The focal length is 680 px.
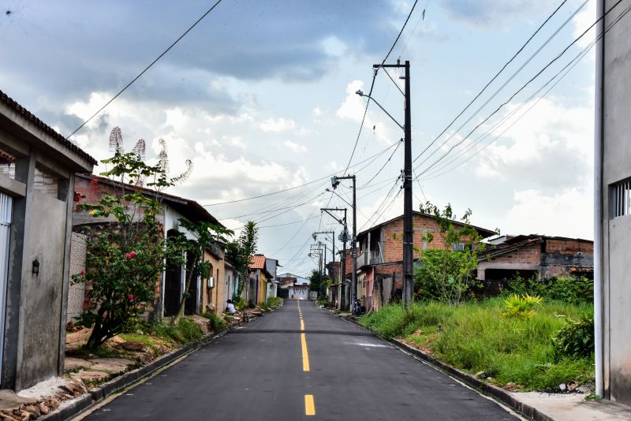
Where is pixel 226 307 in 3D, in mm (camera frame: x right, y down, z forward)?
(-5042, 5490, 38438)

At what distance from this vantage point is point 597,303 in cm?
1015

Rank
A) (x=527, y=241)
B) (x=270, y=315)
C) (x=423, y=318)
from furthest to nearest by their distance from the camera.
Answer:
(x=270, y=315) → (x=527, y=241) → (x=423, y=318)

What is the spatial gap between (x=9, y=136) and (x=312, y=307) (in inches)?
2555

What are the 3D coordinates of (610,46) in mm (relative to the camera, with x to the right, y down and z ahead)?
(4488, -2505, 10305)

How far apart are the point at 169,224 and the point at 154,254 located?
6.03 m

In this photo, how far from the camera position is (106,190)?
2009cm

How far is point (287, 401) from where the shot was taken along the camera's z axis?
9.75 metres

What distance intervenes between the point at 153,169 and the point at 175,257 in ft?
9.83

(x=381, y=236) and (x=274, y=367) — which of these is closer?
(x=274, y=367)

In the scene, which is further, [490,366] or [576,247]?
[576,247]

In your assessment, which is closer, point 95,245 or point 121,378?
point 121,378

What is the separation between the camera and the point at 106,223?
19203mm

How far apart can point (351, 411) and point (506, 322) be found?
26.1 ft

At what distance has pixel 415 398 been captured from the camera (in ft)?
34.3

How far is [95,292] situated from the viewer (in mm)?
14039

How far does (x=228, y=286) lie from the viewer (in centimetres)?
4494

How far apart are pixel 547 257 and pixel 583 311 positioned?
1587 cm

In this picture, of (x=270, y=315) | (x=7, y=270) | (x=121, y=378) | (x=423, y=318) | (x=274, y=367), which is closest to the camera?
(x=7, y=270)

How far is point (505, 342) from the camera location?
14.1 m

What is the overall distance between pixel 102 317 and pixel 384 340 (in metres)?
12.3

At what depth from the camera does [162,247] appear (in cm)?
1562

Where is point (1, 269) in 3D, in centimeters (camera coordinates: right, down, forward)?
(-409, 77, 881)
